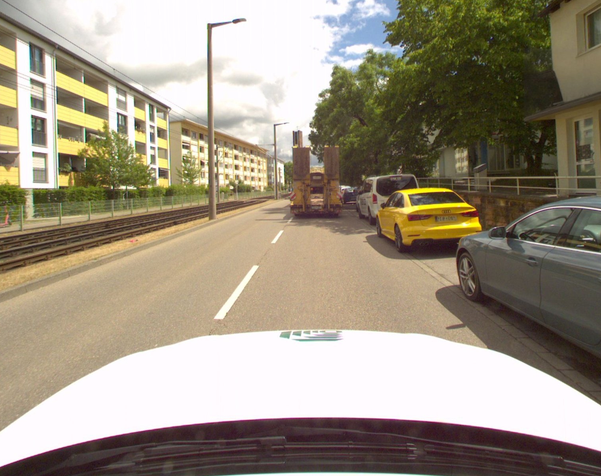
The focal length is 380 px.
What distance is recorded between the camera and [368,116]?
81.5 ft

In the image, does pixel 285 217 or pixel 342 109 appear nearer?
pixel 285 217

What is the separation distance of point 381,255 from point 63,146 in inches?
1295

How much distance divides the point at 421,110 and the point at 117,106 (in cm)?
3446

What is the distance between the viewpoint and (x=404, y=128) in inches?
733

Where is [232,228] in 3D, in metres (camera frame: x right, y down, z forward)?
(-2.58, -0.42, 14.75)

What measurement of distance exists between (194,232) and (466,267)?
10141 mm

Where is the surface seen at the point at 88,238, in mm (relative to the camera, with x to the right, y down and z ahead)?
(-7825, -23, 14420)

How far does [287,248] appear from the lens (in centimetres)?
960

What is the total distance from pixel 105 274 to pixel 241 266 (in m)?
2.44

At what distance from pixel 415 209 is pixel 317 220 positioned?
927 centimetres

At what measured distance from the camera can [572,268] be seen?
3138mm

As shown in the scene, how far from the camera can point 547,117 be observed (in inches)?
474

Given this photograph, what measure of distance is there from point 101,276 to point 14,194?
20959 millimetres

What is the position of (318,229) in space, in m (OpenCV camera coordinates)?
(0.63, -0.33, 13.72)

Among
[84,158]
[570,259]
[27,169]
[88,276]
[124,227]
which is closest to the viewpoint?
[570,259]

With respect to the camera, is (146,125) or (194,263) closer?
(194,263)

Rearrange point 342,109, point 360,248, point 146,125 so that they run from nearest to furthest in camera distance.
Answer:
point 360,248, point 342,109, point 146,125

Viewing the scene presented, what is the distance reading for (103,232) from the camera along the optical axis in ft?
50.3

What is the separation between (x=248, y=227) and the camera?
1488 centimetres

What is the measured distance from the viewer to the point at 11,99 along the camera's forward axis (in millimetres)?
26163

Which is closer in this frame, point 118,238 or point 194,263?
point 194,263

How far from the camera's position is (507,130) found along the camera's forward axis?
1491 centimetres
